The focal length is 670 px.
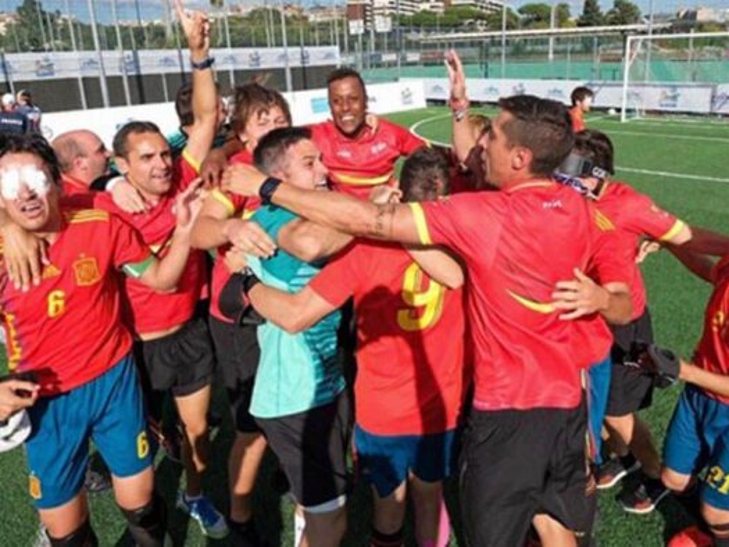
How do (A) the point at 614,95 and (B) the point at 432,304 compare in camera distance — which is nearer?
(B) the point at 432,304

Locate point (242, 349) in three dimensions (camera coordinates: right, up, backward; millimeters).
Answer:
(-753, -469, -4221)

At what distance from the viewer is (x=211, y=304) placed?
4.48m

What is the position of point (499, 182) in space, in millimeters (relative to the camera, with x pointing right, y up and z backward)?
(558, 377, -2746)

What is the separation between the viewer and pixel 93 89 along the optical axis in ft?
113

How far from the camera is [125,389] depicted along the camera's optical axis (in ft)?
12.0

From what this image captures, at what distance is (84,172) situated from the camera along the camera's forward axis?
4.66 meters

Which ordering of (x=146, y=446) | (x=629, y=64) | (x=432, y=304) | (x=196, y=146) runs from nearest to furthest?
(x=432, y=304)
(x=146, y=446)
(x=196, y=146)
(x=629, y=64)

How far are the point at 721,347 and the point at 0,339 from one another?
7065mm

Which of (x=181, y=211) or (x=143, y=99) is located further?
(x=143, y=99)

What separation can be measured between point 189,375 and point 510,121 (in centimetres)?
275

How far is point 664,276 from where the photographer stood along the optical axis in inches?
333

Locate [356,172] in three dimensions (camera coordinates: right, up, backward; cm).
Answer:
(-8, 105, -702)

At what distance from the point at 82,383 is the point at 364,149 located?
4.22 metres

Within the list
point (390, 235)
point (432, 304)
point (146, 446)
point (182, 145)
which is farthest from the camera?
point (182, 145)

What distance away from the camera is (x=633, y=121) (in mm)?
24649

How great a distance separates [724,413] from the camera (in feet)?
11.3

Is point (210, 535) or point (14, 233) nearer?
point (14, 233)

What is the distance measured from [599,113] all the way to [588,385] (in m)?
27.5

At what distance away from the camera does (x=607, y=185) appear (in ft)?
12.8

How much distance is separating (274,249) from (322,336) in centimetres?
57

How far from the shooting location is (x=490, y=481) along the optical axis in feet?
9.21

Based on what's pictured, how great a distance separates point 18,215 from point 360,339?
165cm
